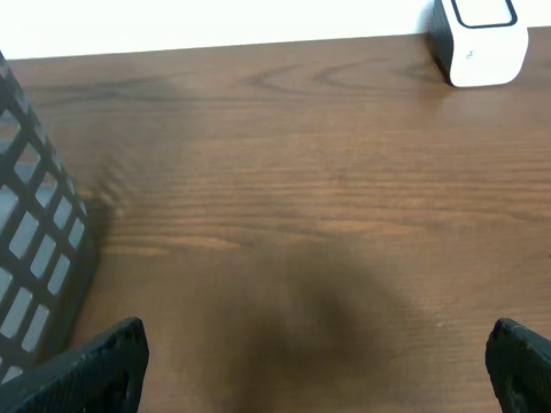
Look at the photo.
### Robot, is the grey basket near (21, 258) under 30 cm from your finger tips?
Yep

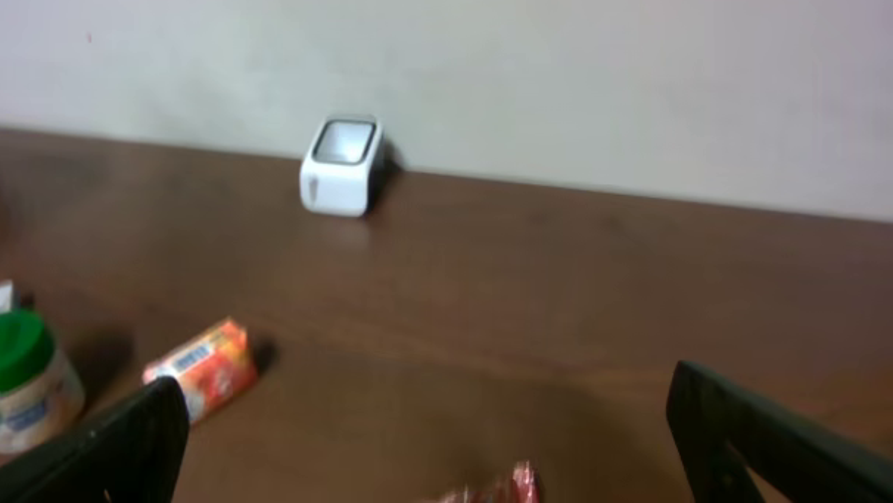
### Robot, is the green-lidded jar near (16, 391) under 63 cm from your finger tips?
Yep

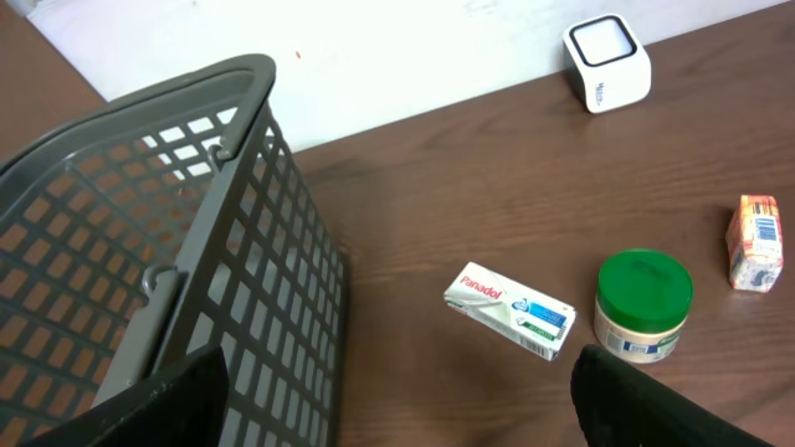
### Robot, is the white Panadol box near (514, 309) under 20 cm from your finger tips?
Nope

